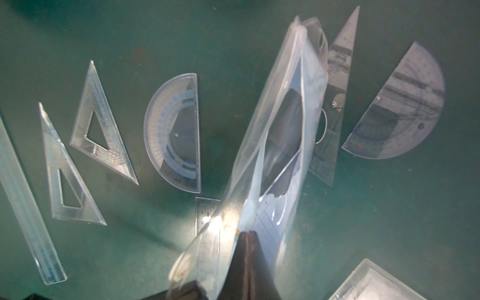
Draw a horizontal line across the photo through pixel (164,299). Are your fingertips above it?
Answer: yes
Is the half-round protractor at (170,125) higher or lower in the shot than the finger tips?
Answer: higher
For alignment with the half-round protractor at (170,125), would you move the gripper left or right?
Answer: left
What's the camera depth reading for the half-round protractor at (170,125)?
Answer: 6.5in
